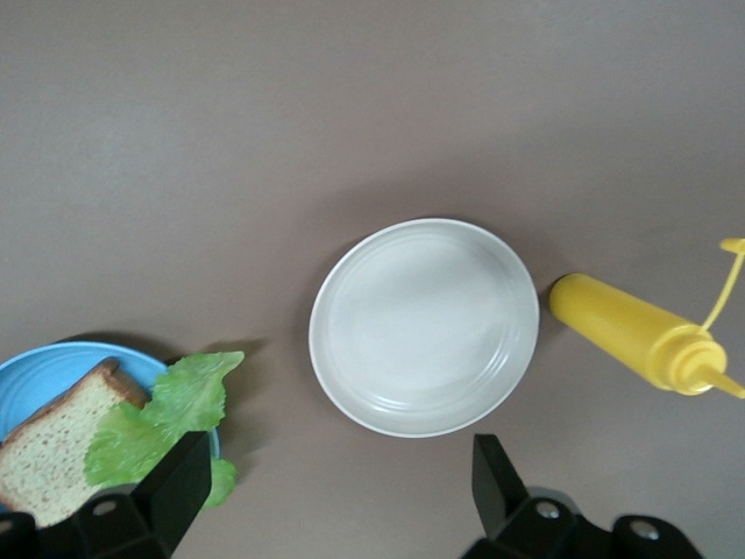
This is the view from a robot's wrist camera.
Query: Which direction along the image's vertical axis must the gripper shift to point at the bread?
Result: down
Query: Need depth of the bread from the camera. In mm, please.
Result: 365 mm
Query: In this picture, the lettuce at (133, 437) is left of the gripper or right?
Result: left
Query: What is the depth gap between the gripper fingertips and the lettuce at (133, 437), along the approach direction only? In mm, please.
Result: 192 mm
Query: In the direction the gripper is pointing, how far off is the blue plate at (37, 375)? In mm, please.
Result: 202 mm
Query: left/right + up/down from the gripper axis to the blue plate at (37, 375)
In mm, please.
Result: 265 mm left; 41 mm down
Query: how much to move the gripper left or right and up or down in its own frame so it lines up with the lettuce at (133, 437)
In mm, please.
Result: 184 mm left; 89 mm down
